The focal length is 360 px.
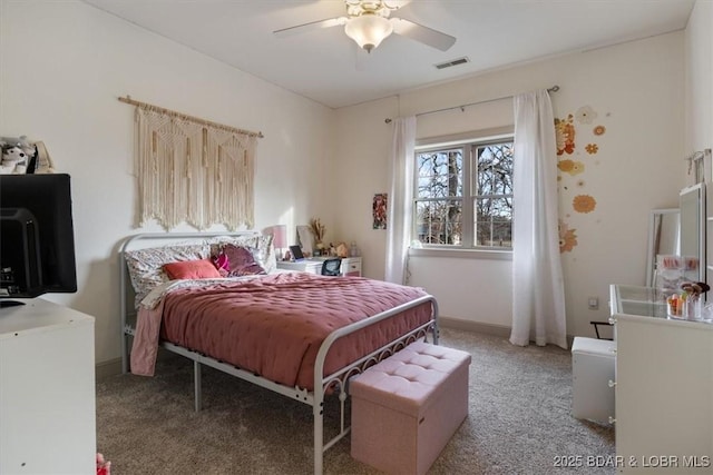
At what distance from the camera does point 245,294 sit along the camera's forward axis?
97.0 inches

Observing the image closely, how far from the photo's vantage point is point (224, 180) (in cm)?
364

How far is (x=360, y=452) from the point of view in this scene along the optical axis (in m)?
1.79

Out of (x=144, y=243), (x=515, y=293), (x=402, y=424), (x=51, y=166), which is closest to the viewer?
(x=402, y=424)

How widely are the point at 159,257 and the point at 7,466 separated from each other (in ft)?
6.76

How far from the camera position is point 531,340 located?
12.0ft

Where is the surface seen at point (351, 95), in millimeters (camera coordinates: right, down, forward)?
(-64, -1811, 4582)

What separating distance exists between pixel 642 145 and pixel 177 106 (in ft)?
13.7

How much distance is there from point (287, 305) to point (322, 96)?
3314 millimetres

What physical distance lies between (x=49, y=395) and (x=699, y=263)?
295 centimetres

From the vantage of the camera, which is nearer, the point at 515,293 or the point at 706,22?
the point at 706,22

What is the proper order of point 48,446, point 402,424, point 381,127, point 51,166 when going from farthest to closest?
point 381,127, point 51,166, point 402,424, point 48,446

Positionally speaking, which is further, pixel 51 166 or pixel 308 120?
pixel 308 120

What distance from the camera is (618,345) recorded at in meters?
1.63

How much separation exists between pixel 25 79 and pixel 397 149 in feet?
11.1

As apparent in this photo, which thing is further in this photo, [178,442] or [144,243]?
[144,243]

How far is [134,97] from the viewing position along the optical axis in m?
2.98

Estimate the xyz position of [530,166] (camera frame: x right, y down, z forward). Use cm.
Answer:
(173, -71, 358)

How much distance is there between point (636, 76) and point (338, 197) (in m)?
3.46

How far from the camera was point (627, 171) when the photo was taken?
3.25 m

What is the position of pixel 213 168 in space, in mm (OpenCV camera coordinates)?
(-1402, -676, 3533)

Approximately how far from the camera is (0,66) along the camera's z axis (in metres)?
2.31

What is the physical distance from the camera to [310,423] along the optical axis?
84.9 inches
